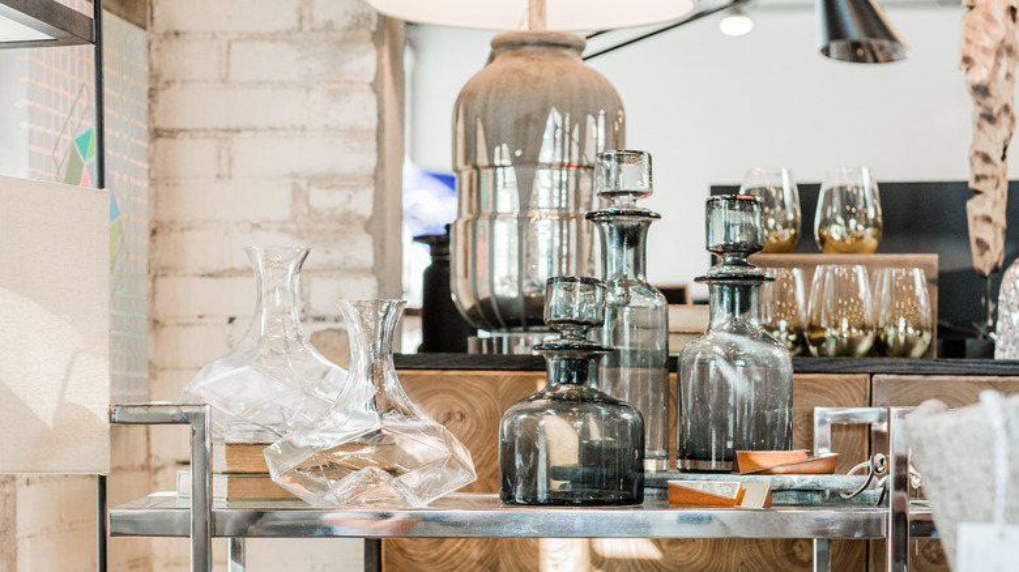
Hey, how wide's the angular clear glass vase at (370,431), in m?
0.19
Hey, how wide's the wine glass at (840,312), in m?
0.08
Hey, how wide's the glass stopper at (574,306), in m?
0.06
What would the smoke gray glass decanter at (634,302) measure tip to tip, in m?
0.33
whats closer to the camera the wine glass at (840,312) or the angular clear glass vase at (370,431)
angular clear glass vase
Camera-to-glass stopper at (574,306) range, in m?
1.74
